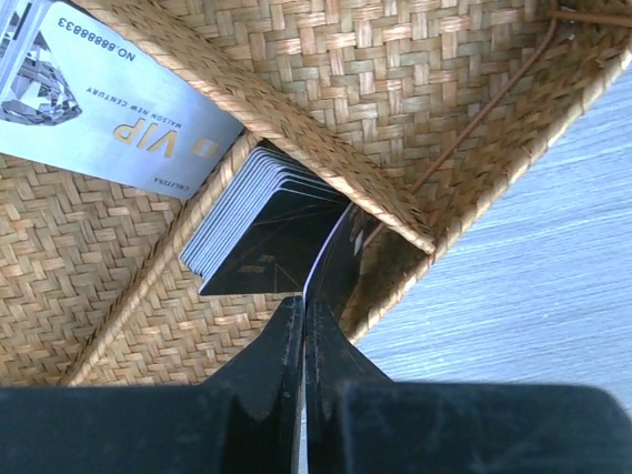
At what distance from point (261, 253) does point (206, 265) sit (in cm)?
2.3

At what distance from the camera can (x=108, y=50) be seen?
147 millimetres

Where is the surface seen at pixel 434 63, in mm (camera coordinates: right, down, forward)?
(50, -73, 204)

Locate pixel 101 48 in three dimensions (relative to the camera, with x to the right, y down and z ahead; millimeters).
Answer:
(-66, -58, 146)

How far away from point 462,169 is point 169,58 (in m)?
0.122

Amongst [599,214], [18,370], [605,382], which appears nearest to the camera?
[599,214]

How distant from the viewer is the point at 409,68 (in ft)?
0.671

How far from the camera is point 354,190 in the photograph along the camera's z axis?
16.5 centimetres

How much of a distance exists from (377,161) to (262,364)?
5.95 inches

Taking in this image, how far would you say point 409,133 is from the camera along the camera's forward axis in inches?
8.58

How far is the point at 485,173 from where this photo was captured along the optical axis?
0.592 ft

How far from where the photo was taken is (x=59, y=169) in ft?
0.709

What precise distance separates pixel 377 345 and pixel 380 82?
14.8 cm

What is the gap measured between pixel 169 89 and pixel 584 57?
14.3 cm

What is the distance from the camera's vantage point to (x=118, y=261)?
0.244 m

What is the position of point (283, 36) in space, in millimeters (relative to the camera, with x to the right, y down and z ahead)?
(-13, -82, 196)

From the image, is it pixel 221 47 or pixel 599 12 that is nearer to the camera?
pixel 599 12

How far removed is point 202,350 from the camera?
0.270 meters

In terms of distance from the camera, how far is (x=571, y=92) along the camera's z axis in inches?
6.30

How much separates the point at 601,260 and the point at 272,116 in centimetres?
20.0

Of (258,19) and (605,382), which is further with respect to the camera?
(605,382)

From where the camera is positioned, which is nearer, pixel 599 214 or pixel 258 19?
pixel 258 19

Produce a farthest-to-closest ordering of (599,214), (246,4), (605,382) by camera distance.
(605,382)
(599,214)
(246,4)
